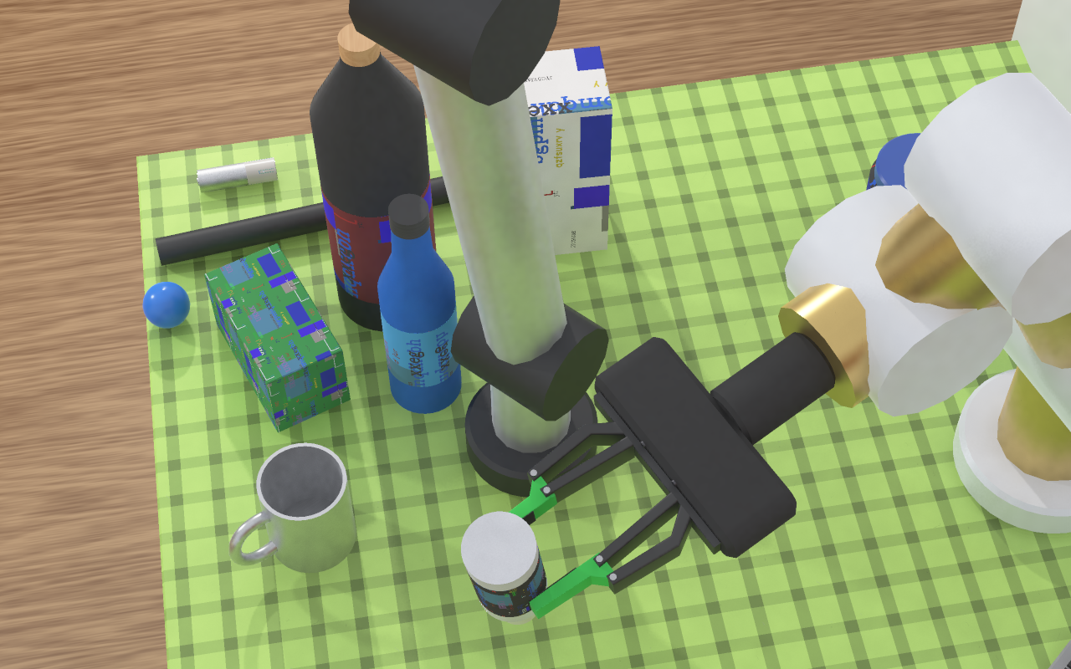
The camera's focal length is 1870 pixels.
Which is the far one, the box at (278,337) or the spot at pixel (998,114)?
The box at (278,337)

Depth to the battery at (237,175), please. Use feet.
5.5 ft

what is distance between the box at (278,337) and the battery at (237,175)
Use feet.
0.8 ft

Farther one, the spot at pixel (140,125) or the ball at (166,304)?
The spot at pixel (140,125)

Please verify whether the lens is less than 11 ft from the spot at pixel (407,308). Yes or no?
Yes

Could you figure out which of the spot at pixel (1064,161) and the spot at pixel (145,340) is farther away?
The spot at pixel (145,340)

Estimate the distance from the camera to the spot at pixel (1000,155). Use feet.
3.7 ft

What's the camera depth reading for the spot at pixel (1003,288), in feet?
3.7 ft

